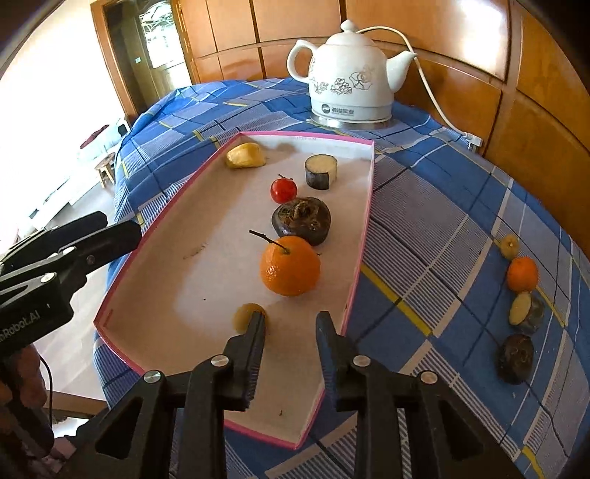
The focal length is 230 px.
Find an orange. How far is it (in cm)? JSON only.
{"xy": [291, 272], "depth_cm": 14.2}
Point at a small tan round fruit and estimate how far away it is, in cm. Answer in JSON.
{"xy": [242, 316], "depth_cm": 14.6}
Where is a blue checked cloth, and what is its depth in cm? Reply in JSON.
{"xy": [433, 300], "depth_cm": 15.4}
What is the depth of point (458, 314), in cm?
14.5
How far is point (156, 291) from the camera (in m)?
0.179
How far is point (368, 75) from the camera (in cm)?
23.8
